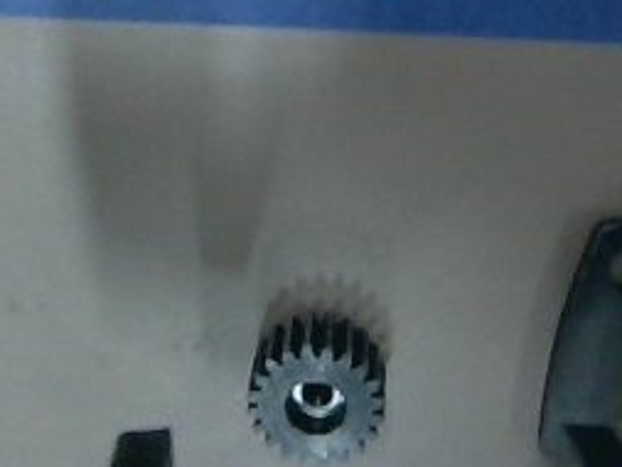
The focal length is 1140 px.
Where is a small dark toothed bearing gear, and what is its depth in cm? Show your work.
Position in the image: (313, 394)
Opposite edges: (249, 387), (384, 387)
Size in the image = 384 - 249 = 135 px
True size ≈ 2.1 cm
Distance = focal length × true size / size in the image = 1140 × 2.1 / 135 = 17.7 cm
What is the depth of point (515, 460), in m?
0.188
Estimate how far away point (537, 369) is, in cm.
18.3
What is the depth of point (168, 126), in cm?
17.5
